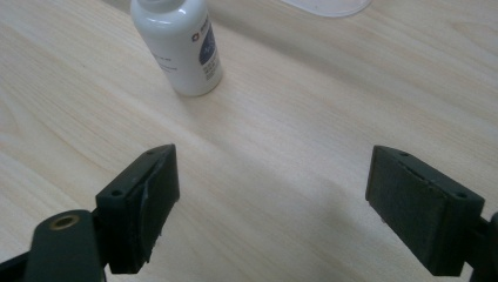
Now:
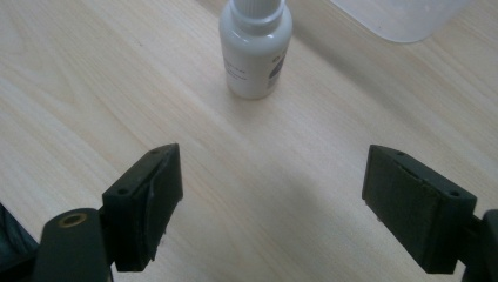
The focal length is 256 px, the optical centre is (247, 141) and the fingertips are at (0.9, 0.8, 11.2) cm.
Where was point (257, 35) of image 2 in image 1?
[166, 12]
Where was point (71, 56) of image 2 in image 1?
[14, 88]
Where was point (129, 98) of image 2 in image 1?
[75, 117]
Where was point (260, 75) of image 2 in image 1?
[189, 62]
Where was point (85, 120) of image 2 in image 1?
[28, 146]
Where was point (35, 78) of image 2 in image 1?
out of view
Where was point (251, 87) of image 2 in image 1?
[188, 79]
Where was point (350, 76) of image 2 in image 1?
[295, 57]
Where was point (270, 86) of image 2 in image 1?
[210, 76]
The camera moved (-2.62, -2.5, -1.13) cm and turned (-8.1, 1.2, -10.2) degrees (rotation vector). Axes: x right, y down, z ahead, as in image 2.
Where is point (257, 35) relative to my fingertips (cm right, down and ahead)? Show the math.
Same point in image 1: (166, 12)
Lens distortion: small
With the camera's turn undone = (166, 12) rotated by (8.1, -1.2, 10.2) degrees = (182, -53)
Parallax in y = -53 - 35 = -88 px
Pixels from centre = -53 - 141 = -194 px
Depth = (focal length * move down - pixels from centre * move ahead) / parallax = (256 * (-2.5) - (-194) * (-1.13)) / (-88) = (-640 - 219.22) / (-88) = -859.22 / (-88) = 9.8 cm
Right of the camera = (x - centre x) * depth / focal length = (257 - 247) * 9.8 / 256 = 0.4 cm
Down from the camera = (y - centre y) * depth / focal length = (35 - 141) * 9.8 / 256 = -4.1 cm
Offset = (right, down, depth) - fingertips = (0.4, -4.1, 9.8) - (0.9, 0.8, 11.2) = (-0.5, -4.9, -1.4) cm
Would closing now pinch that exact spot? no
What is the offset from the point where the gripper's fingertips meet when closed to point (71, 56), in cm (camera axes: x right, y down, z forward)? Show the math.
Same point in image 1: (14, 88)
Lens distortion: small
With the camera's turn undone = (14, 88) rotated by (8.1, -1.2, 10.2) degrees = (9, 3)
Parallax in x = 9 - 71 = -62 px
Pixels from centre = 9 - 247 = -238 px
Depth = (focal length * move right - pixels from centre * move ahead) / parallax = (256 * (-2.62) - (-238) * (-1.13)) / (-62) = (-670.72 - 268.94) / (-62) = -939.66 / (-62) = 15.2 cm
Right of the camera ≈ -10.6 cm
Down from the camera ≈ -5.1 cm
Offset = (right, down, depth) - fingertips = (-10.6, -5.1, 15.2) - (0.9, 0.8, 11.2) = (-11.5, -5.9, 4.0) cm
Would closing now pinch that exact spot? no
